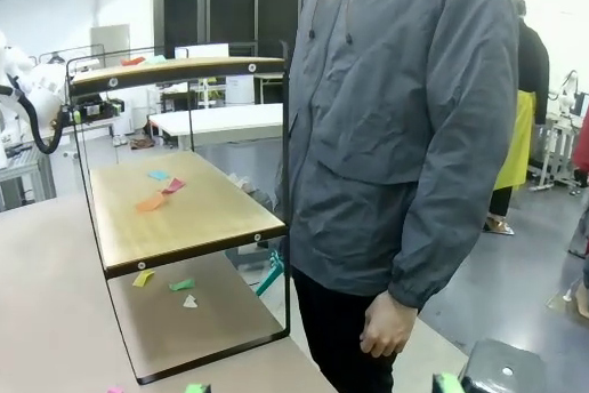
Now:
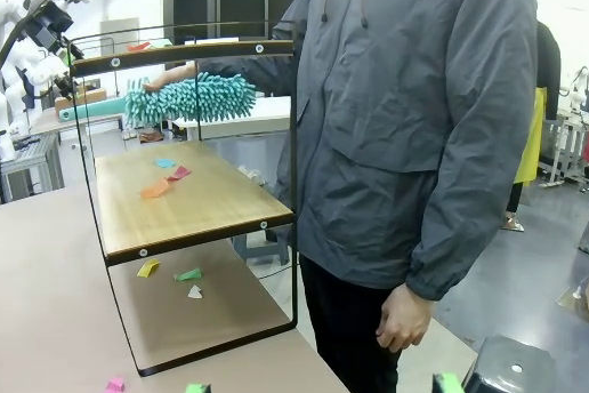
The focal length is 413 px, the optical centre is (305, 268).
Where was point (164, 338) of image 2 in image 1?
[162, 348]
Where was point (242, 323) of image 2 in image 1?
[237, 332]
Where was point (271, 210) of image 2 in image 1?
[264, 223]
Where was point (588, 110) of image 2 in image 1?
[577, 113]
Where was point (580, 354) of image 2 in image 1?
[571, 356]
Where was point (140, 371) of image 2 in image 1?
[139, 380]
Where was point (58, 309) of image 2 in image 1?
[56, 319]
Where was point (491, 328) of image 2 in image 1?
[481, 332]
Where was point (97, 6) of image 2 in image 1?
[88, 12]
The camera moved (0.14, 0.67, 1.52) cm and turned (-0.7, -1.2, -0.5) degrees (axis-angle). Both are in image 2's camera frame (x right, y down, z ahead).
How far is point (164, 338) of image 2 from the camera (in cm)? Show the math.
Same point in image 1: (162, 348)
Lens distortion: too large to triangulate
Depth: about 50.7 cm
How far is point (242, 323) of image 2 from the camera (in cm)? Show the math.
Same point in image 1: (237, 332)
Lens distortion: small
Corrected for the turn = (237, 332) rotated by (0.7, 1.2, 0.5) degrees = (245, 326)
Disparity in x = 245 - 242 = 3 px, too small to triangulate
Depth: about 54.1 cm
